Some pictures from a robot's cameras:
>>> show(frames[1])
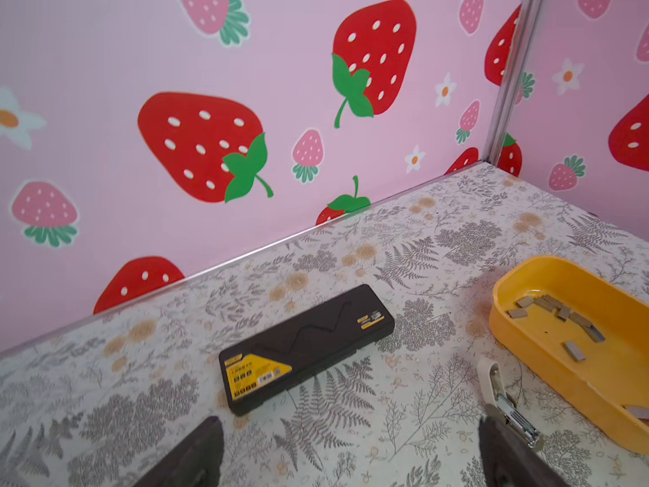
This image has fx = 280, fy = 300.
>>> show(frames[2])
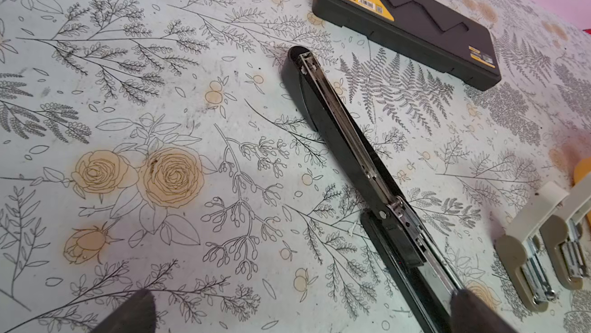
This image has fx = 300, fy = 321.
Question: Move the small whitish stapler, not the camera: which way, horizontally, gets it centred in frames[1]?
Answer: left

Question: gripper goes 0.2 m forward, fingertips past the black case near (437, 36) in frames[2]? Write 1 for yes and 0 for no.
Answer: 0

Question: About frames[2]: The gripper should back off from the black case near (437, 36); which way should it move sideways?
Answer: left

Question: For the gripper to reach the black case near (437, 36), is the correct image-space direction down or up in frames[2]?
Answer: up

